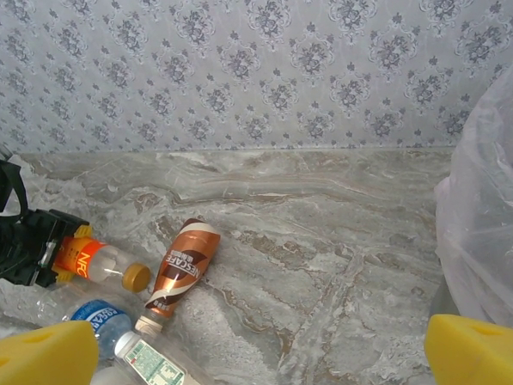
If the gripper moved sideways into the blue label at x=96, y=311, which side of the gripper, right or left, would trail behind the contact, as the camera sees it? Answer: right
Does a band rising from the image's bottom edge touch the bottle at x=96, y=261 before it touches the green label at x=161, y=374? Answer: no
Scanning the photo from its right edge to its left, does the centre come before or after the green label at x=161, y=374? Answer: before
